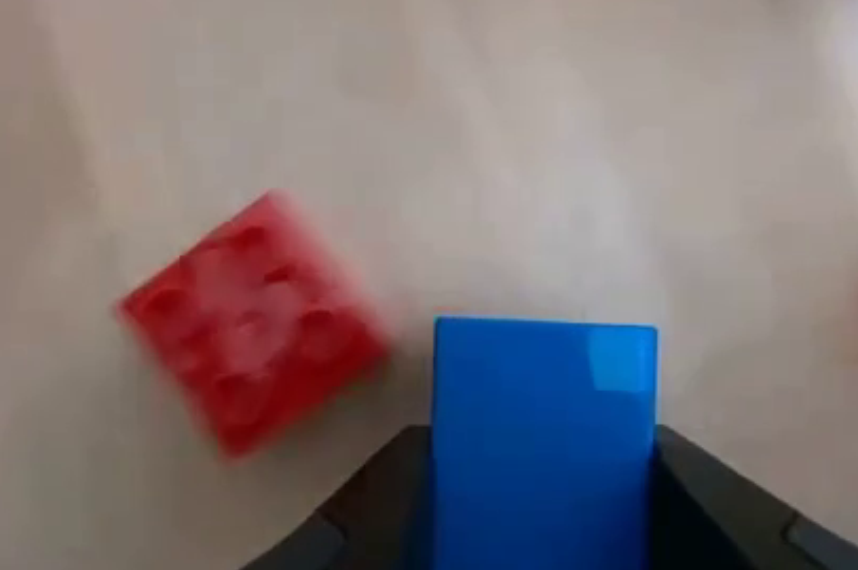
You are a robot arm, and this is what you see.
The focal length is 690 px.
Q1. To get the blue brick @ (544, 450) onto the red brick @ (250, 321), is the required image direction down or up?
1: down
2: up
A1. 2: up

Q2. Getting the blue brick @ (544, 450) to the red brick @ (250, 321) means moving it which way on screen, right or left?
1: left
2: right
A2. 1: left

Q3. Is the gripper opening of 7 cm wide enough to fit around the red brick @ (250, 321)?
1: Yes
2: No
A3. 1: Yes

